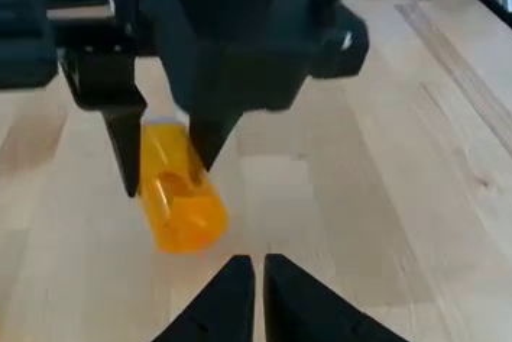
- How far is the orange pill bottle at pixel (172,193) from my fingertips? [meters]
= 0.141
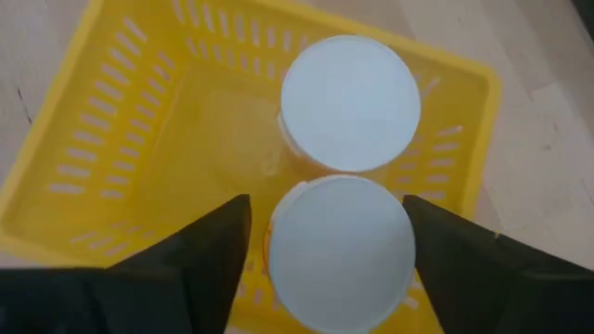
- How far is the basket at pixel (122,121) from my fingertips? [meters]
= 0.097
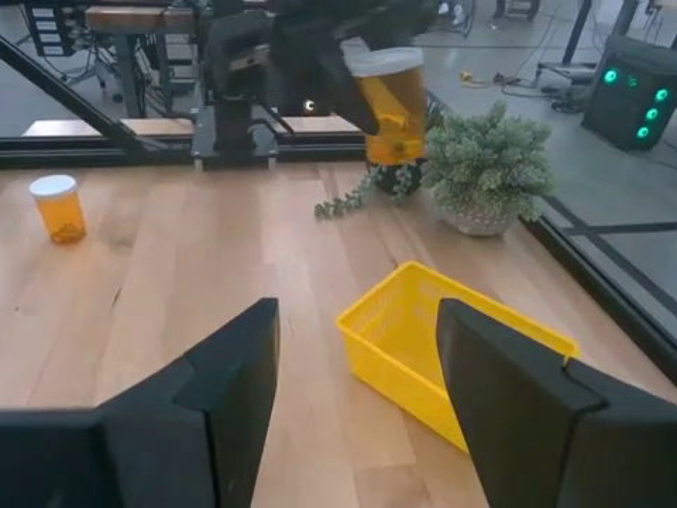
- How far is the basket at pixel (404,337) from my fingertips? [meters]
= 0.314
